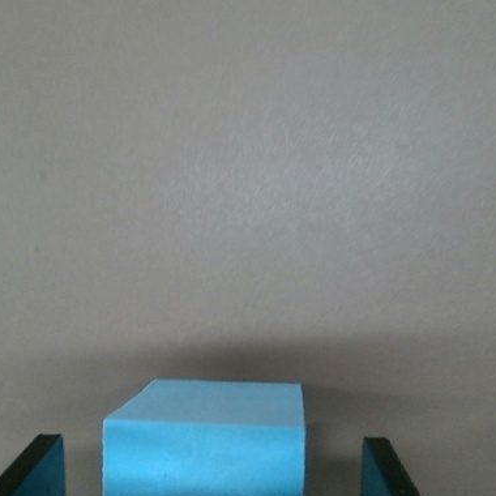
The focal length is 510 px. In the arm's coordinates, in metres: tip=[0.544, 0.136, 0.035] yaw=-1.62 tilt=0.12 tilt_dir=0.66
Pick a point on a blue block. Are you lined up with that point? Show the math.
Blue block: at (204, 456)
Going straight down, the gripper lands at: (215, 447)
Gap right in the picture ≈ 0.001 m
Gap up in the picture ≈ 0.006 m
Picture right, in the arm's axes = (cos(yaw), sin(yaw)) = (cos(-1.62), sin(-1.62)) = (-0.049, -0.999)
Picture up, in the arm's axes = (-sin(yaw), cos(yaw)) = (0.999, -0.049)
Move = gap right × picture right + gap up × picture up = 0.001 × (-0.049, -0.999) + 0.006 × (0.999, -0.049) = (0.006, -0.001) m
Target = tip + move = (0.544, 0.136) + (0.006, -0.001) = (0.550, 0.135) m
Length of the move = √(0.006² + (-0.001)²) = 0.006 m
Lined up (within 0.02 m)? 0.006 < 0.02, so yes
